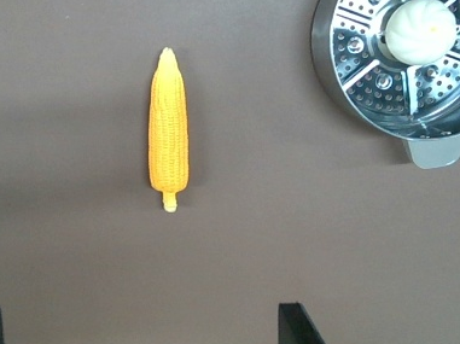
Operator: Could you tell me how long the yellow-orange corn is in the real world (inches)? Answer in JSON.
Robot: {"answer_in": 8.3}
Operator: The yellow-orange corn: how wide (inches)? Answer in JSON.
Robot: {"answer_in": 1.9}
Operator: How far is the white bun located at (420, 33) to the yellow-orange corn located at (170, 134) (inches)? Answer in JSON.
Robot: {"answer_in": 12.4}
